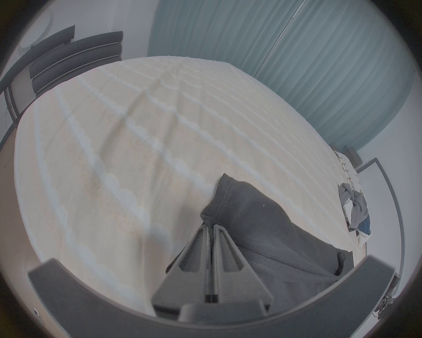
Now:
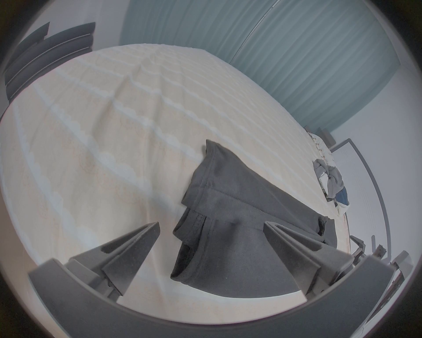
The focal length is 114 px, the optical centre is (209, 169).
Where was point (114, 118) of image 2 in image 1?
[125, 138]
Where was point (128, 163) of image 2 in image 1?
[131, 190]
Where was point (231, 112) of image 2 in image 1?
[252, 132]
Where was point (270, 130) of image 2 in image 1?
[294, 151]
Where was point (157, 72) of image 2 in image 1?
[176, 86]
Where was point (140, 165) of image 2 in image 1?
[143, 193]
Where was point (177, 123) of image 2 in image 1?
[190, 146]
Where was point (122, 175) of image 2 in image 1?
[123, 202]
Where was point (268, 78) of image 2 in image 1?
[294, 92]
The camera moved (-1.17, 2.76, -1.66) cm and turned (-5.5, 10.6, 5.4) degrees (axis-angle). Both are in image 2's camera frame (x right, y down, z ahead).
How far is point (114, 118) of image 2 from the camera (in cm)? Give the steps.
Match in image 1: (125, 138)
Lens distortion: too large to triangulate
Estimated depth ≈ 12.0 cm
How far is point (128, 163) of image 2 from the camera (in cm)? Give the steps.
Match in image 1: (131, 190)
Lens distortion: too large to triangulate
Estimated depth ≈ 10.8 cm
